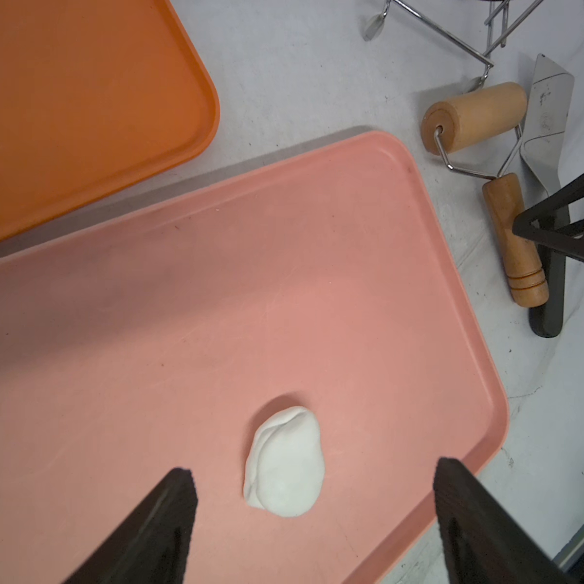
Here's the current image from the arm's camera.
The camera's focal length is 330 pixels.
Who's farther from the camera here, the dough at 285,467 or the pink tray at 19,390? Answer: dough
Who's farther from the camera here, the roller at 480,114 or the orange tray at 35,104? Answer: roller
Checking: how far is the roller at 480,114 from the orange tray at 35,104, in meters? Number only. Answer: 0.308
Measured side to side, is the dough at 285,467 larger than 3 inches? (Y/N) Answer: N.
